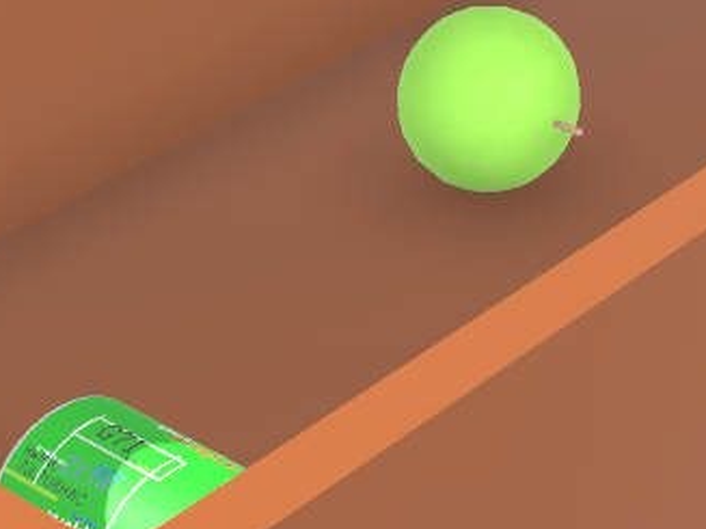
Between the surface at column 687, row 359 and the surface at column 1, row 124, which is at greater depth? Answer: The surface at column 1, row 124 is further.
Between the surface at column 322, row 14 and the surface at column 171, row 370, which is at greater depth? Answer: The surface at column 322, row 14 is further.
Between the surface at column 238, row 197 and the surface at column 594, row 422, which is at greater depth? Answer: The surface at column 238, row 197 is further.
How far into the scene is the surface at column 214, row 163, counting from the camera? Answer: It's about 30.5 inches away.
